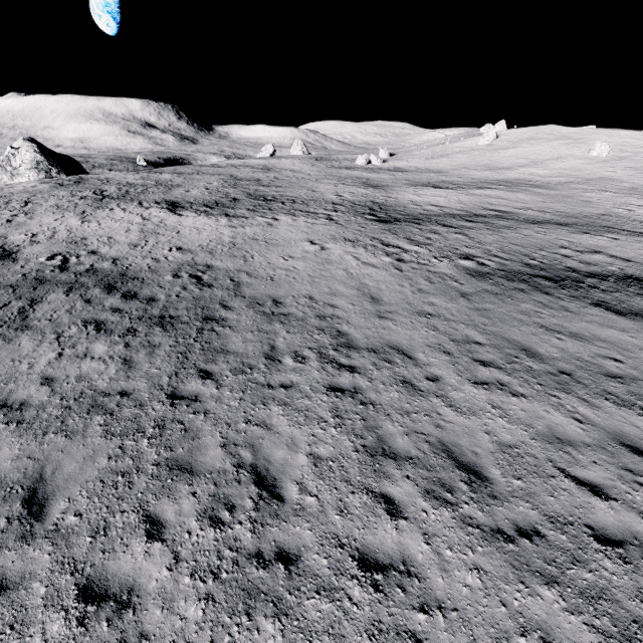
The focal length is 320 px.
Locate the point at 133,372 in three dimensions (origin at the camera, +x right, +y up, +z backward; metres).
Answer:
(-5.28, -1.42, -9.02)

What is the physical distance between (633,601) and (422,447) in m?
3.60

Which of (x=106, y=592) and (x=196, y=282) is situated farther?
(x=196, y=282)

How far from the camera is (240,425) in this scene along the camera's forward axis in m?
7.46

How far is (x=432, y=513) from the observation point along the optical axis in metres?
5.80

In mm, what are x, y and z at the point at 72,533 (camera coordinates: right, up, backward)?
(-4130, -3529, -5340)

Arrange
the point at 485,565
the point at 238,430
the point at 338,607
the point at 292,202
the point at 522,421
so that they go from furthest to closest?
the point at 292,202, the point at 522,421, the point at 238,430, the point at 485,565, the point at 338,607

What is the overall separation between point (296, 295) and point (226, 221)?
1511 cm

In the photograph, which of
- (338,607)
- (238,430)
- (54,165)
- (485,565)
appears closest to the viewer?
(338,607)

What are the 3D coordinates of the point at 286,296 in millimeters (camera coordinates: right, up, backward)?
(-1469, 1043, -13625)

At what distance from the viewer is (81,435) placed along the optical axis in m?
7.08

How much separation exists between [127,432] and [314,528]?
468 cm

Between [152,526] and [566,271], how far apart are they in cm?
2100

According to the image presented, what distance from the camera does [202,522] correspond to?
18.2 feet

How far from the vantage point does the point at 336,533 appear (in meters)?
5.46

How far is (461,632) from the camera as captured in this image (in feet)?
14.4

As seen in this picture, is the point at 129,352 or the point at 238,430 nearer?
the point at 238,430

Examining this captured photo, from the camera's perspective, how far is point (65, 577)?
4820mm

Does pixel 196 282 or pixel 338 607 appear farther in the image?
pixel 196 282

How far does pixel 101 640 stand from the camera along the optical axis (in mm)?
4227

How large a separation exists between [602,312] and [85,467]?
1782cm

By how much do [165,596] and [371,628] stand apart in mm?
2962

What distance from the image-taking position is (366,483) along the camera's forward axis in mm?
6273
